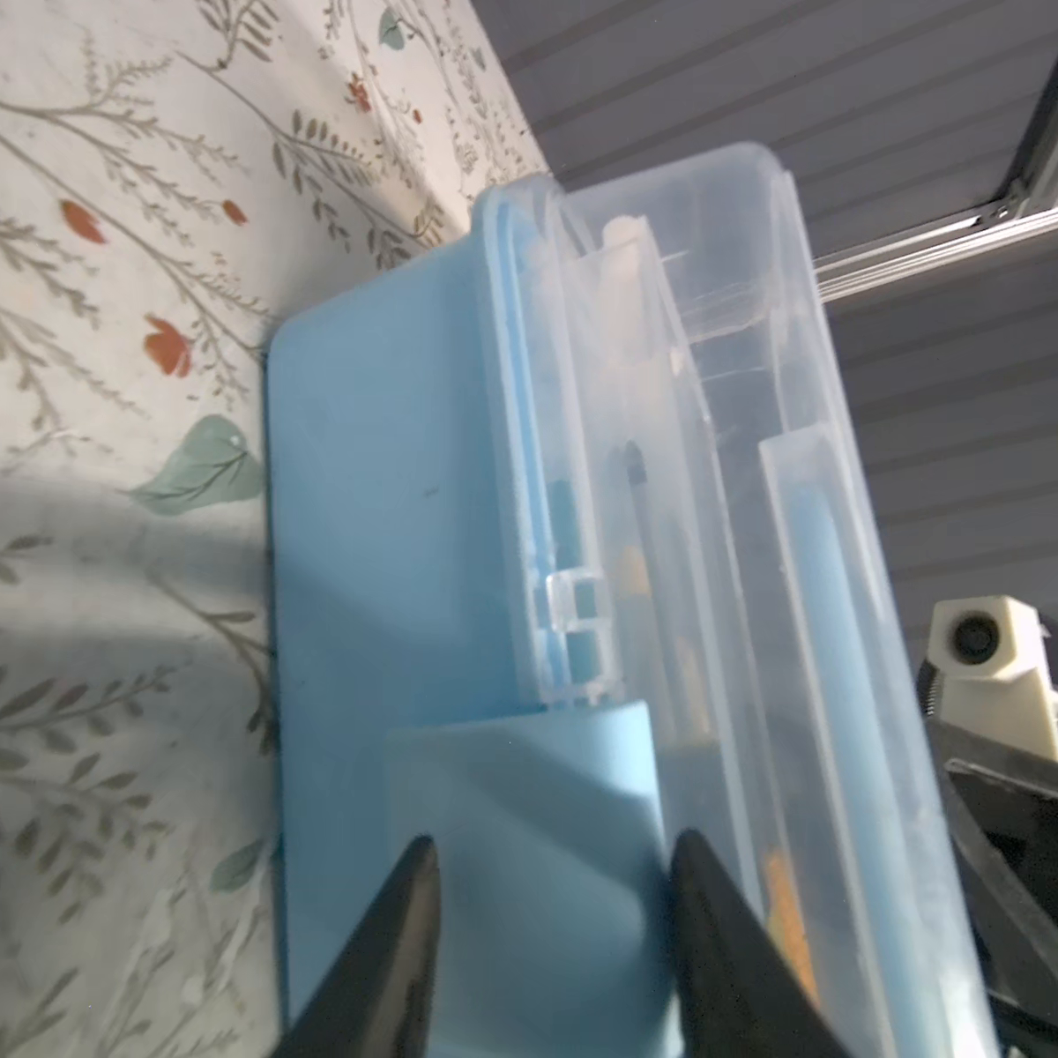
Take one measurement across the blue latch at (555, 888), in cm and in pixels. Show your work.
True size ≈ 3.4 cm
Edge pixels: (443, 898), (667, 879)
Size in pixels = sqrt((667 - 443)^2 + (898 - 879)^2) = 225 px
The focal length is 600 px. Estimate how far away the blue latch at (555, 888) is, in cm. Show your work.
Distance = focal length * true size / size in pixels = 600 * 3.4 / 225 = 9.1 cm
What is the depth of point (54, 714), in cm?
9.6
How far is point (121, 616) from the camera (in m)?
0.108
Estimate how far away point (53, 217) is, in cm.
11.0
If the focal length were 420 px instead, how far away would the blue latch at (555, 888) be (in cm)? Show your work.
Distance = focal length * true size / size in pixels = 420 * 3.4 / 225 = 6.3 cm
